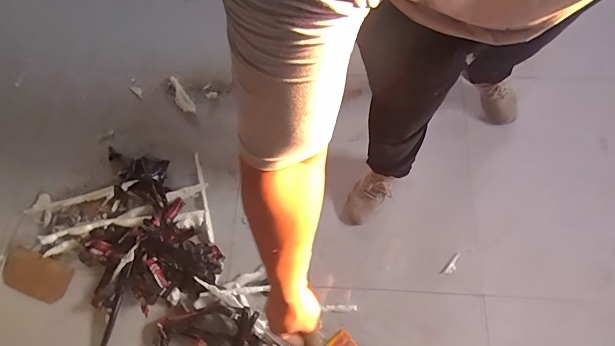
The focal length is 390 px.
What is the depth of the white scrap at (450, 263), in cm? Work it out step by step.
Edge pixels: (460, 253), (443, 274)
Real span ≈ 8.5 cm
Span in the image = √((460 − 443)² + (274 − 253)²) = 27 px
Depth = focal length × real span ÷ span in the image = 390 × 8.5 ÷ 27 = 122.8 cm
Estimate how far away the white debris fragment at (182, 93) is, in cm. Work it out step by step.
Edge pixels: (170, 76), (195, 113)
Real span ≈ 17.9 cm
Span in the image = √((195 − 170)² + (113 − 76)²) = 45 px
Depth = focal length × real span ÷ span in the image = 390 × 17.9 ÷ 45 = 155.1 cm
